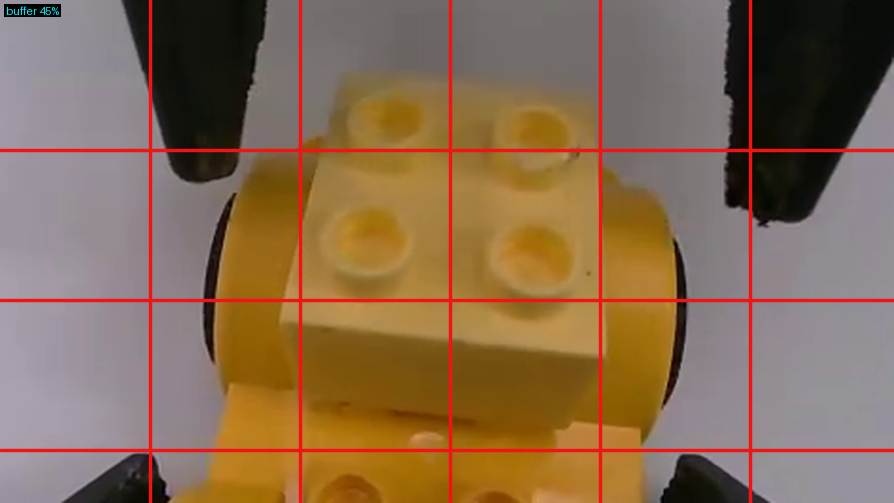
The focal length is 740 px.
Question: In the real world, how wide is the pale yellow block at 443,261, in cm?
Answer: About 3.2 cm.

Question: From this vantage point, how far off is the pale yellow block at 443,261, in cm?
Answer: About 7.8 cm.

